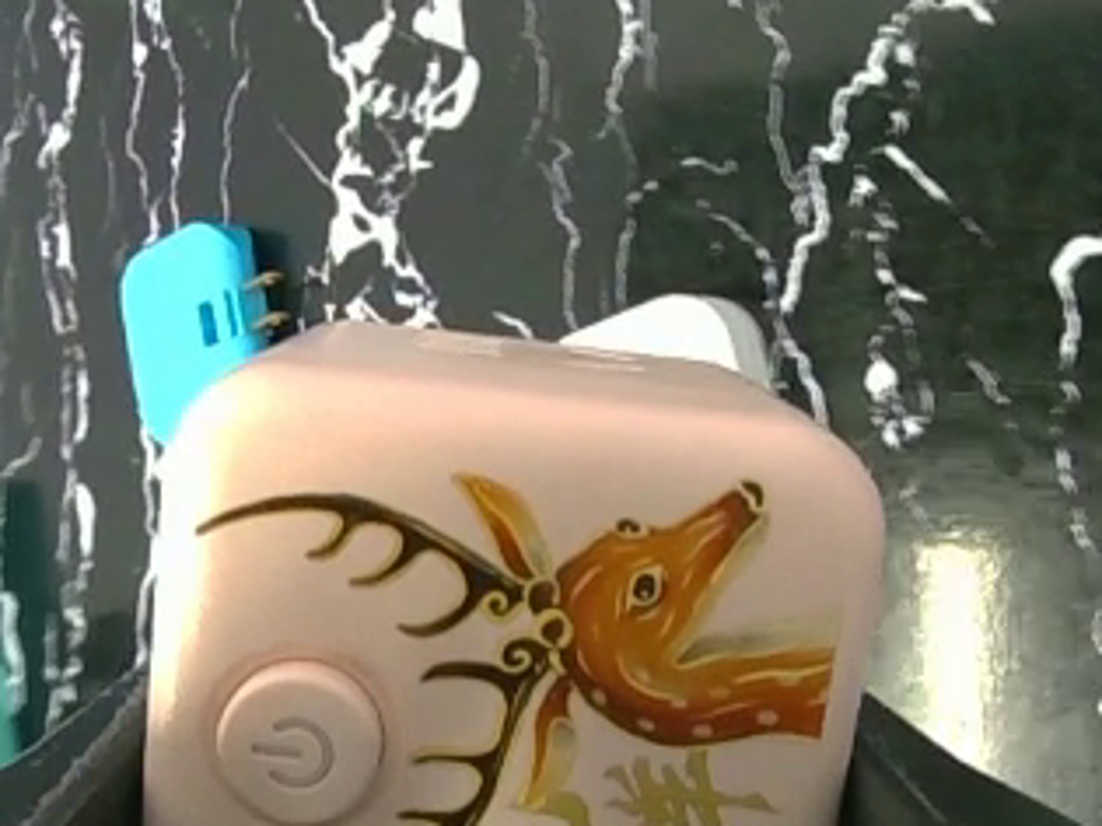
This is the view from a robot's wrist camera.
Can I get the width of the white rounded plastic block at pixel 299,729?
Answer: About 0.5 inches.
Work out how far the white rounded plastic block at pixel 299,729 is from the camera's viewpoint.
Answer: Its depth is about 4.1 inches.
